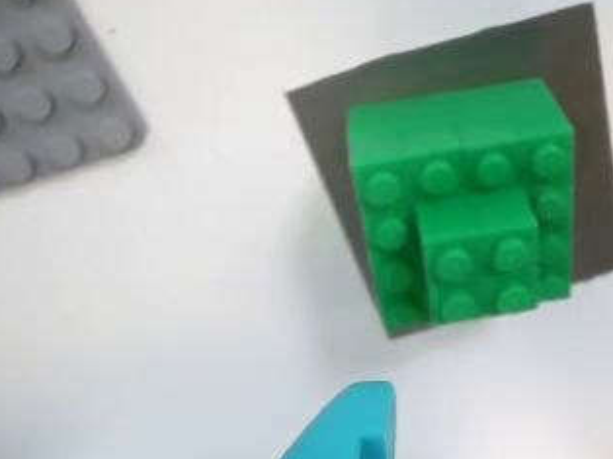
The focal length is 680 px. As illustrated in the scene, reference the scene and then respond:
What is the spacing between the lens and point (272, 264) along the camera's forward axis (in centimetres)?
12.6

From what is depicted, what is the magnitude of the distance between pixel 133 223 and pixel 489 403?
0.082m

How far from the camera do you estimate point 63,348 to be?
0.137 meters

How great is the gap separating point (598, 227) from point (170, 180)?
7.5 cm

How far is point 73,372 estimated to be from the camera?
140 mm

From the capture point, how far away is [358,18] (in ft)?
0.332

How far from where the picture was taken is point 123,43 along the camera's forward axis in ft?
0.344

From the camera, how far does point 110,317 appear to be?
133 millimetres

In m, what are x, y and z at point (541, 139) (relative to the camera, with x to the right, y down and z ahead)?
(0.031, -0.012, 0.088)

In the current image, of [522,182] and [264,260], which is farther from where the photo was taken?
[264,260]

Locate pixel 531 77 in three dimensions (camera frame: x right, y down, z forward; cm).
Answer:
(3.5, -2.4, 10.5)

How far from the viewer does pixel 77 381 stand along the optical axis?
0.465ft

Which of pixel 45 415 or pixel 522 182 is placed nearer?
pixel 522 182

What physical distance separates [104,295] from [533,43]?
0.279 ft

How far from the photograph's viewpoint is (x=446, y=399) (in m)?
0.146

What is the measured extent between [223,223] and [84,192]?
2.2 centimetres

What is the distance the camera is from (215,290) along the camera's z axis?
0.424 ft

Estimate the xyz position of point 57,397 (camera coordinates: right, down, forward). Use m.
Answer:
(-0.046, 0.032, 0.144)

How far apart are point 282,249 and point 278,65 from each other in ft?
0.111

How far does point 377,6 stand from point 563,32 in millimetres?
29
